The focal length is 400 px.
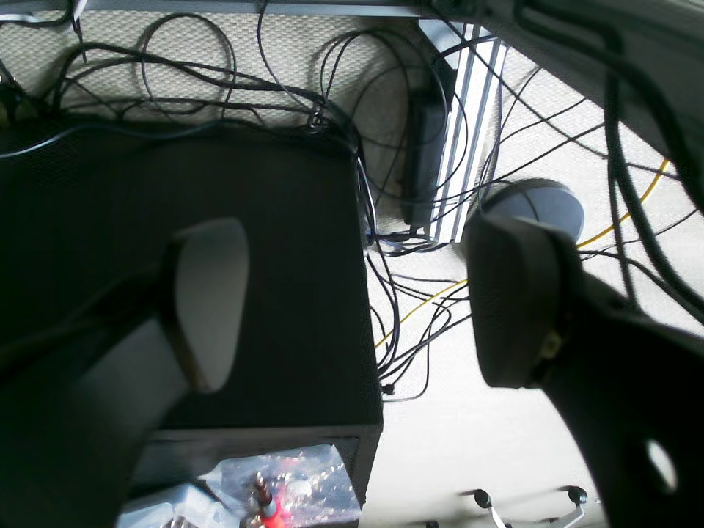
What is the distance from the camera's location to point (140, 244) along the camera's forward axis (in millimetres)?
368

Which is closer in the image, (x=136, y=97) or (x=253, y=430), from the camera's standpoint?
(x=253, y=430)

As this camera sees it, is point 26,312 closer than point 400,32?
Yes

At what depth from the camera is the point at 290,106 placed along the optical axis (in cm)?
52.6

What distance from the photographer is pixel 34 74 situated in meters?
0.499

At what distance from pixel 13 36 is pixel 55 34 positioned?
0.162 feet

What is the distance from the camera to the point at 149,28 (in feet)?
1.554

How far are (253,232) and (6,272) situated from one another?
19.7cm

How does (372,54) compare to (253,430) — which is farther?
(372,54)

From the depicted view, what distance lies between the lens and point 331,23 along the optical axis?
46.7 cm

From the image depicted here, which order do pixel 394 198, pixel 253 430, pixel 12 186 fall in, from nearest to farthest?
pixel 253 430 → pixel 12 186 → pixel 394 198

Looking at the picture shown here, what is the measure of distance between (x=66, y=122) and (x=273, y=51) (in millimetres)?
273

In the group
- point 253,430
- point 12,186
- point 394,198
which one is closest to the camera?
point 253,430

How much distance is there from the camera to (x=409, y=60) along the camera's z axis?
0.491 metres

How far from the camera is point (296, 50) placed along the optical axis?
19.12 inches

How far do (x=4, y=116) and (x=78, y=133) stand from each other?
12.6 centimetres

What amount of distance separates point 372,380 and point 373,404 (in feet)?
0.064

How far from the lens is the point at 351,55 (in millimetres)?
491

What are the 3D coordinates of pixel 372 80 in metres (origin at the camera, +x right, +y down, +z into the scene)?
(0.026, -0.233, 0.507)

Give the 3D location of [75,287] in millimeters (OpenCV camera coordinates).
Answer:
(-221, 19, 326)

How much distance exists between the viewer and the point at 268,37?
47.6 cm

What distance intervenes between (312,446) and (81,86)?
1.737ft

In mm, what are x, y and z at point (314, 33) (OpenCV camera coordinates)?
(-44, -272, 473)
